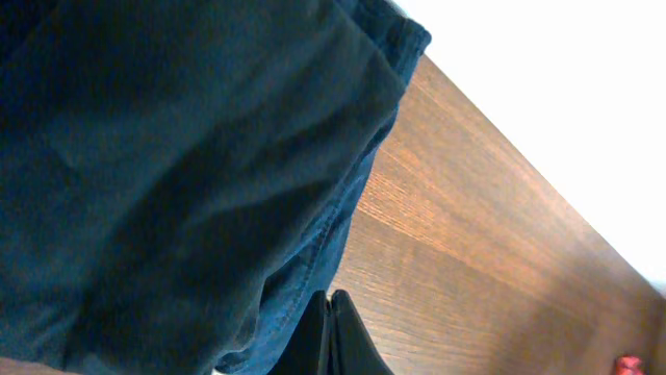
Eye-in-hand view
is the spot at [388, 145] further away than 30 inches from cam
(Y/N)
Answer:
N
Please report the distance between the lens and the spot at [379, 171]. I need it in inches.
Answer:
Approx. 10.7 inches
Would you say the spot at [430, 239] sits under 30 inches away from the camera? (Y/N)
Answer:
Y
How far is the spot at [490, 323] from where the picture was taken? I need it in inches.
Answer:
Approx. 15.4 inches
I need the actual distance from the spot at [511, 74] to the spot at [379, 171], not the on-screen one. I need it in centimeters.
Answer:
Approx. 13.8 centimeters
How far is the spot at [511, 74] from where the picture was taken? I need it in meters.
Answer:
Approx. 0.279 meters
